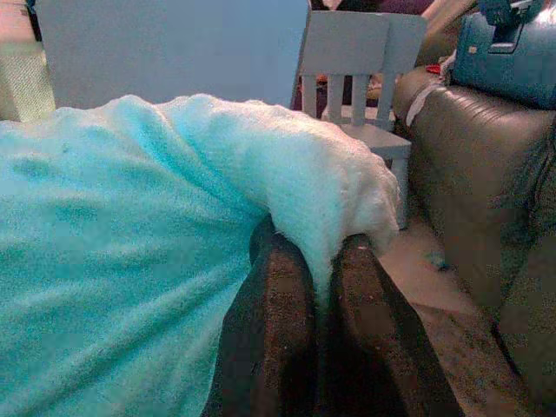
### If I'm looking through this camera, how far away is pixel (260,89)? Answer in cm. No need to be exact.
around 45 centimetres

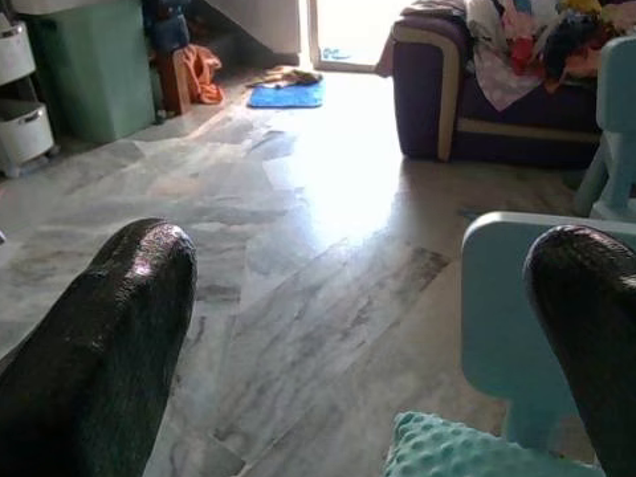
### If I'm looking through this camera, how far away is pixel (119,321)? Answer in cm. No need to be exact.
around 7 centimetres

